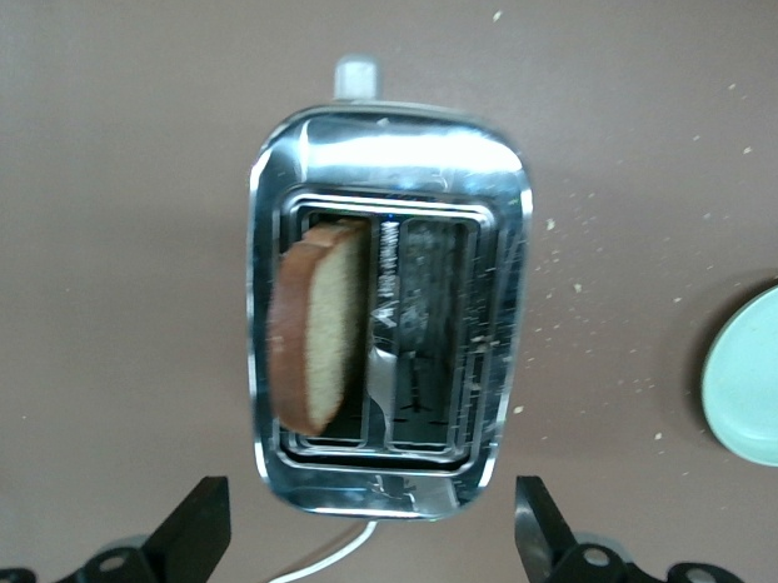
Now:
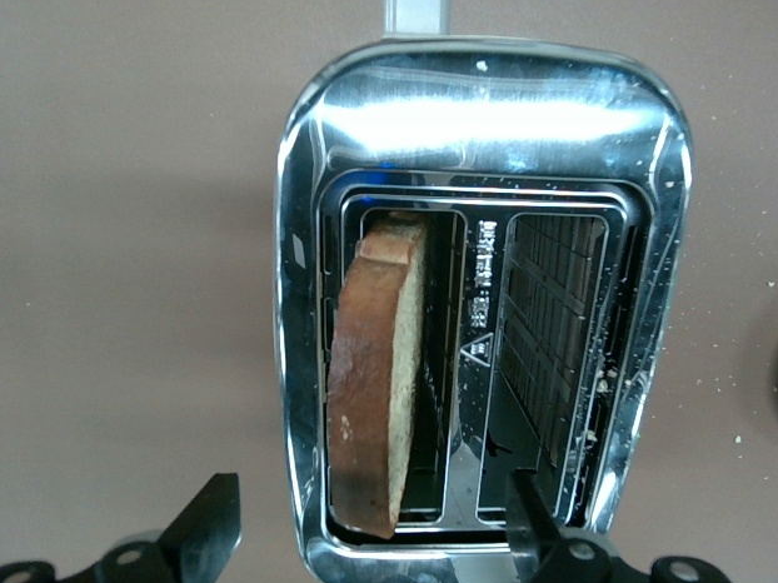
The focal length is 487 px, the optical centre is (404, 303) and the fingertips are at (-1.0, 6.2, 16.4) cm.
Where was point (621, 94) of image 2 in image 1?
[476, 141]
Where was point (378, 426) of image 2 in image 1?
[298, 343]
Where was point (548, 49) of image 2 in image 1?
[426, 112]
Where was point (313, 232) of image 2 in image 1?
[274, 225]
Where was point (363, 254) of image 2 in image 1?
[304, 241]
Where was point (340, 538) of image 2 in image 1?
[288, 455]
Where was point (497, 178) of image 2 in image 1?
[397, 194]
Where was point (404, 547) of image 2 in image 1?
[336, 466]
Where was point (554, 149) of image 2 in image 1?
[433, 175]
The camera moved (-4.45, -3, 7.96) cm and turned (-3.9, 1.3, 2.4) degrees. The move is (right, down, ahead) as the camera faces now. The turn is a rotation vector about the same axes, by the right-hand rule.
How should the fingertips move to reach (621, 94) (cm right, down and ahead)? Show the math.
Same point in image 1: (476, 141)
Lens distortion: small
With the camera's turn undone = (476, 141) rotated by (3.9, -1.3, -2.4) degrees = (459, 101)
Parallax in x = 459 - 621 = -162 px
Pixels from centre = 459 - 404 = 55 px
Depth = (focal length × move right - pixels from centre × move ahead) / parallax = (487 × (-4.45) - 55 × 7.96) / (-162) = (-2167.15 - 437.8) / (-162) = -2604.95 / (-162) = 16.1 cm
Right of the camera ≈ 7.3 cm
Down from the camera ≈ -7.0 cm
From the fingertips = (right, down, depth) - fingertips = (7.3, -7.0, 16.1) - (-1.0, 6.2, 16.4) = (8.3, -13.2, -0.3) cm
Between the fingers? no
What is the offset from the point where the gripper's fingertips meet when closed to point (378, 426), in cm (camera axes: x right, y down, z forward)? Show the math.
Same point in image 1: (298, 343)
Lens distortion: small
With the camera's turn undone = (298, 343) rotated by (3.9, -1.3, -2.4) degrees = (288, 315)
Parallax in y = 315 - 426 = -111 px
Pixels from centre = 315 - 303 = 12 px
Depth = (focal length × move down - pixels from centre × move ahead) / parallax = (487 × (-3) - 12 × 7.96) / (-111) = (-1461 - 95.52) / (-111) = -1556.52 / (-111) = 14.0 cm
Right of the camera = (x - centre x) × depth / focal length = (378 - 404) × 14.0 / 487 = -0.7 cm
Down from the camera = (y - centre y) × depth / focal length = (426 - 303) × 14.0 / 487 = 3.5 cm
From the fingertips = (right, down, depth) - fingertips = (-0.7, 3.5, 14.0) - (-1.0, 6.2, 16.4) = (0.3, -2.7, -2.4) cm
Between the fingers? no
